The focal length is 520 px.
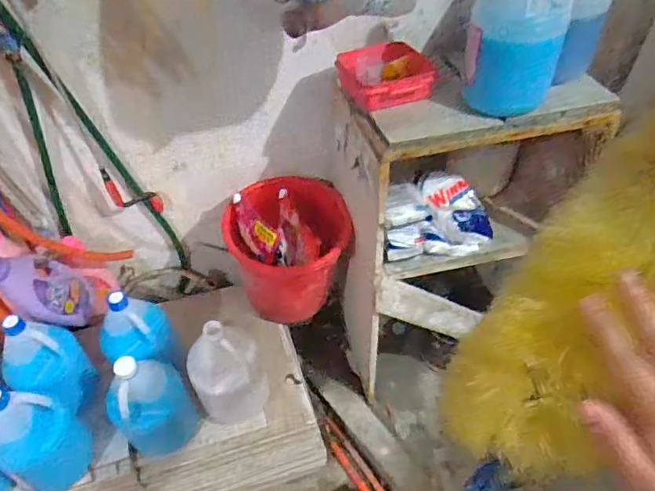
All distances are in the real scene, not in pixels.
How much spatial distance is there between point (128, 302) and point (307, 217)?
0.45 m

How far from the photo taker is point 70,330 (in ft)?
3.60

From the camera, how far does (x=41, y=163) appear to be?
110.1cm

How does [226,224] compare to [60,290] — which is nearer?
[60,290]

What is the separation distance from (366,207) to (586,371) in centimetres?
71.6

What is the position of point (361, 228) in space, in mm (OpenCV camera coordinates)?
(72, -37, 1151)

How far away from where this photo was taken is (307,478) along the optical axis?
1371 millimetres

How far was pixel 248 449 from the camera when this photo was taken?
115.3 centimetres

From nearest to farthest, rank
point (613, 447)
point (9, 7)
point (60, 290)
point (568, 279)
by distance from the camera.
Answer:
point (613, 447)
point (568, 279)
point (9, 7)
point (60, 290)

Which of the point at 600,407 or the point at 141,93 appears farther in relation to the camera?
the point at 141,93

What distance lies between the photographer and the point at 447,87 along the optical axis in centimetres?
97.9

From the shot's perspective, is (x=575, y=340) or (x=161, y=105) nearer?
(x=575, y=340)

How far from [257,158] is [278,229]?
0.18 metres

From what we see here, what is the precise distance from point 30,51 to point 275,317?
0.79 metres

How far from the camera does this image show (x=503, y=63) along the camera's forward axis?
35.56 inches

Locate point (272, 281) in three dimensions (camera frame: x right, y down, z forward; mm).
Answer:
(-131, 86, 1222)

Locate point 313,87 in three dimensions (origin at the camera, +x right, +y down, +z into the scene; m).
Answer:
(-0.033, -0.352, 1.157)

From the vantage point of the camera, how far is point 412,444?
1.40 metres

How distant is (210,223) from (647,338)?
1122mm

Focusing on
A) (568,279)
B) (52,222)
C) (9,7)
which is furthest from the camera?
(52,222)

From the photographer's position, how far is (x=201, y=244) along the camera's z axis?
1.40 metres

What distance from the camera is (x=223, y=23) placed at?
102.5cm

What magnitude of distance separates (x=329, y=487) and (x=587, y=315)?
3.932 ft
